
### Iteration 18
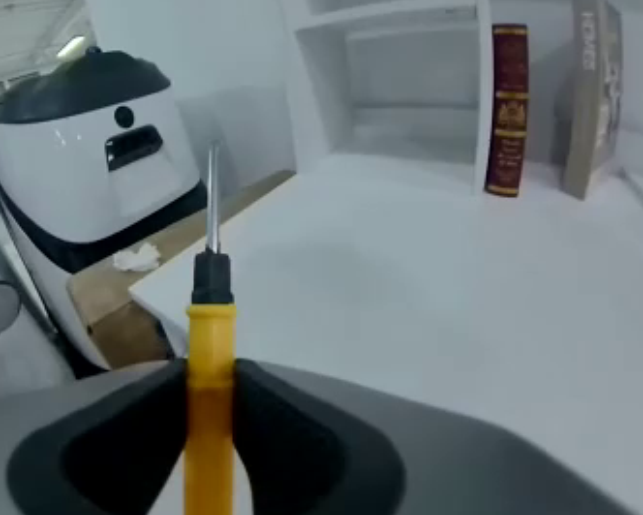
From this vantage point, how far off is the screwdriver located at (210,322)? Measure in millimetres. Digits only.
103
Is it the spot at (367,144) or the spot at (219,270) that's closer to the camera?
spot at (219,270)
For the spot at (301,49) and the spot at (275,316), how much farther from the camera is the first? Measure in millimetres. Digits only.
149

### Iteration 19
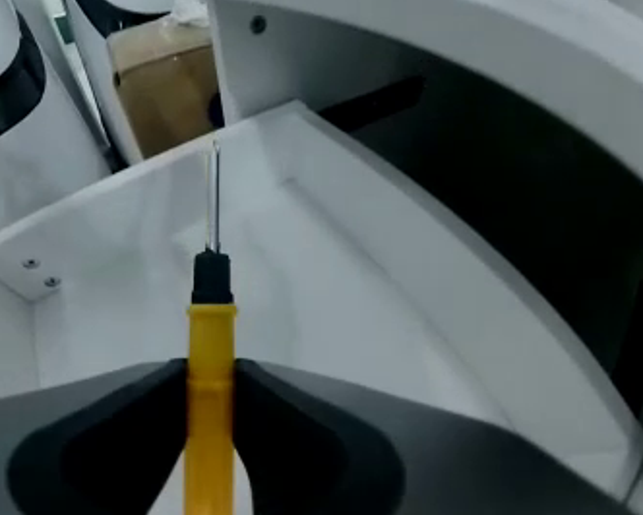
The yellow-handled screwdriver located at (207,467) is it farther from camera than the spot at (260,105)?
no
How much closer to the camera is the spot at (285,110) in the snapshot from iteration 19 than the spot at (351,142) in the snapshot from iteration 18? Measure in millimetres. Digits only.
387
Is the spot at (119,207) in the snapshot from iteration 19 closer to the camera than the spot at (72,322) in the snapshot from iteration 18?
yes
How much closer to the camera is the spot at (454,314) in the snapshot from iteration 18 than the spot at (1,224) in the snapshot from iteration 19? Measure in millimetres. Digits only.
121
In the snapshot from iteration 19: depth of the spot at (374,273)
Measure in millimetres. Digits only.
255
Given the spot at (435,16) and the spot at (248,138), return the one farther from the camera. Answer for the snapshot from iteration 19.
spot at (248,138)
